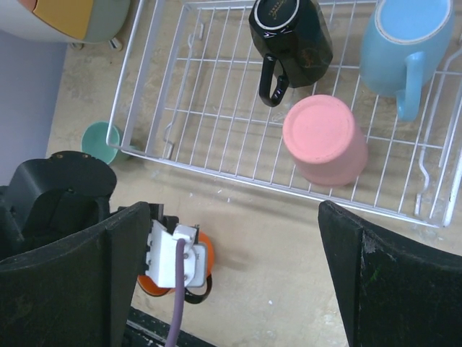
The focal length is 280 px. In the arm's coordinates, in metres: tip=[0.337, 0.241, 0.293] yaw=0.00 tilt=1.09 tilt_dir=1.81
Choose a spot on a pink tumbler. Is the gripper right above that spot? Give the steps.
Pink tumbler: pixel (323, 137)
Spot straight below the gripper: (316, 213)
Gap right in the image ≈ 0.035 m
Gap up in the image ≈ 0.061 m
Image right, in the arm's axes = (cos(yaw), sin(yaw)) = (cos(0.00), sin(0.00)) = (1.000, 0.000)
Image up, in the arm's axes = (-sin(yaw), cos(yaw)) = (0.000, 1.000)
Move = gap right × image right + gap up × image up = 0.035 × (1.000, 0.000) + 0.061 × (0.000, 1.000) = (0.035, 0.061) m
Target = tip + move = (0.337, 0.241) + (0.035, 0.061) = (0.372, 0.302) m
Length of the move = √(0.035² + 0.061²) = 0.070 m
Lined up (within 0.02 m)? 0.070 ≥ 0.02, so no
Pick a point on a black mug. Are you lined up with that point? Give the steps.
Black mug: pixel (291, 37)
Spot straight below the gripper: (316, 213)
Gap right in the image ≈ 0.007 m (as if seen from straight overhead; perspective puts the point's pixel left of the landing spot)
Gap up in the image ≈ 0.172 m
Image right, in the arm's axes = (cos(yaw), sin(yaw)) = (cos(0.00), sin(0.00)) = (1.000, 0.000)
Image up, in the arm's axes = (-sin(yaw), cos(yaw)) = (0.000, 1.000)
Move = gap right × image right + gap up × image up = 0.007 × (1.000, 0.000) + 0.172 × (0.000, 1.000) = (0.007, 0.172) m
Target = tip + move = (0.337, 0.241) + (0.007, 0.172) = (0.344, 0.413) m
Length of the move = √(0.007² + 0.172²) = 0.172 m
Lined up (within 0.02 m)? 0.172 ≥ 0.02, so no
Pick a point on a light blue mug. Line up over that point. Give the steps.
Light blue mug: pixel (406, 40)
Spot straight below the gripper: (316, 213)
Gap right in the image ≈ 0.106 m
Gap up in the image ≈ 0.143 m
Image right, in the arm's axes = (cos(yaw), sin(yaw)) = (cos(0.00), sin(0.00)) = (1.000, 0.000)
Image up, in the arm's axes = (-sin(yaw), cos(yaw)) = (0.000, 1.000)
Move = gap right × image right + gap up × image up = 0.106 × (1.000, 0.000) + 0.143 × (0.000, 1.000) = (0.106, 0.143) m
Target = tip + move = (0.337, 0.241) + (0.106, 0.143) = (0.443, 0.384) m
Length of the move = √(0.106² + 0.143²) = 0.178 m
Already lined up (within 0.02 m)? 0.178 ≥ 0.02, so no
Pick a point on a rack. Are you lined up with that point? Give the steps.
Rack: pixel (188, 106)
Spot straight below the gripper: (316, 213)
Gap right in the image ≈ -0.210 m
Gap up in the image ≈ 0.190 m
Image right, in the arm's axes = (cos(yaw), sin(yaw)) = (cos(0.00), sin(0.00)) = (1.000, 0.000)
Image up, in the arm's axes = (-sin(yaw), cos(yaw)) = (0.000, 1.000)
Move = gap right × image right + gap up × image up = -0.210 × (1.000, 0.000) + 0.190 × (0.000, 1.000) = (-0.210, 0.190) m
Target = tip + move = (0.337, 0.241) + (-0.210, 0.190) = (0.127, 0.431) m
Length of the move = √((-0.210)² + 0.190²) = 0.283 m
Lined up (within 0.02 m)? 0.283 ≥ 0.02, so no
